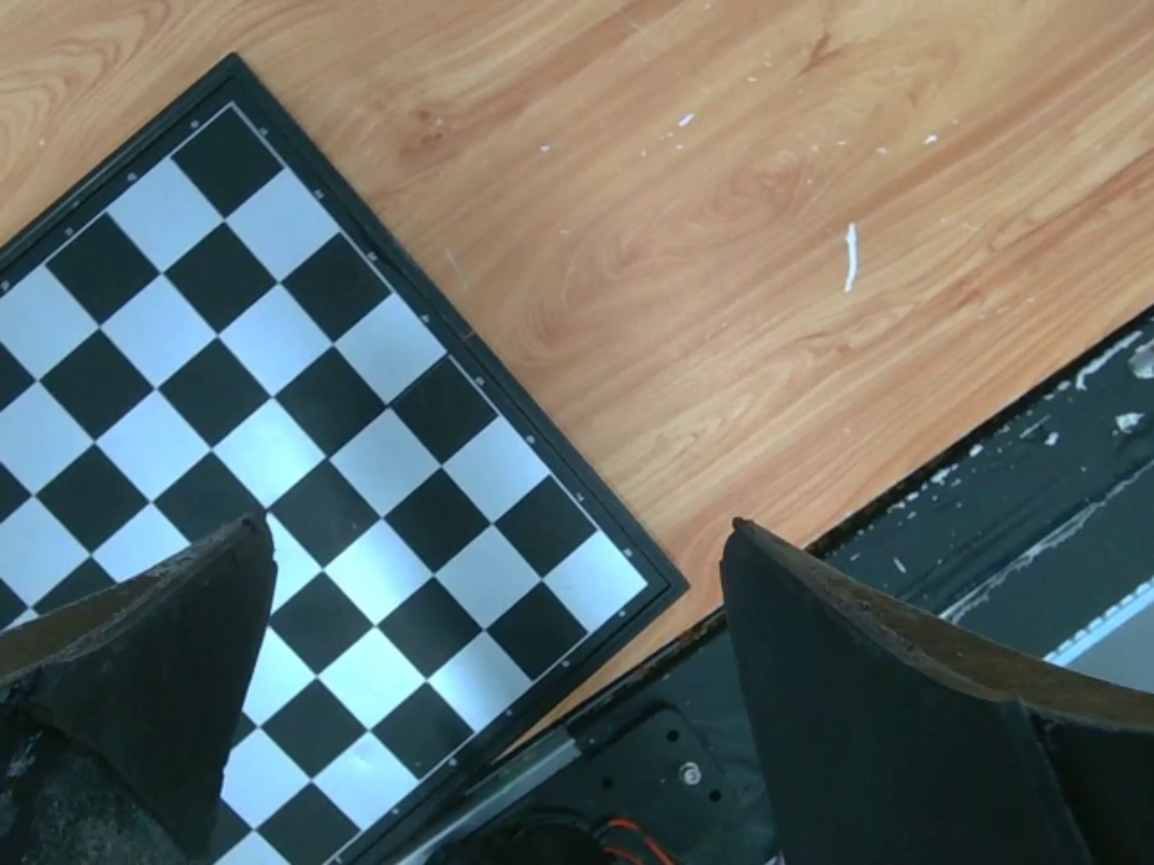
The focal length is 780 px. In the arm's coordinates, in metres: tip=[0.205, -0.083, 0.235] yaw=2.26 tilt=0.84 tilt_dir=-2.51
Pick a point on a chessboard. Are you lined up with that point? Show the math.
Chessboard: at (201, 361)
Going straight down, the gripper lands at: (470, 455)
Offset right in the picture ≈ -0.118 m
Offset up in the picture ≈ 0.042 m
Picture right, in the arm's axes = (cos(yaw), sin(yaw)) = (cos(2.26), sin(2.26)) = (-0.636, 0.772)
Picture up, in the arm's axes = (-sin(yaw), cos(yaw)) = (-0.772, -0.636)
Move = offset right × picture right + offset up × picture up = -0.118 × (-0.636, 0.772) + 0.042 × (-0.772, -0.636) = (0.043, -0.118) m
Target = tip + move = (0.205, -0.083) + (0.043, -0.118) = (0.248, -0.201) m
Distance to move = √(0.043² + (-0.118)²) = 0.126 m
Lined up (within 0.02 m)? 0.126 ≥ 0.02, so no
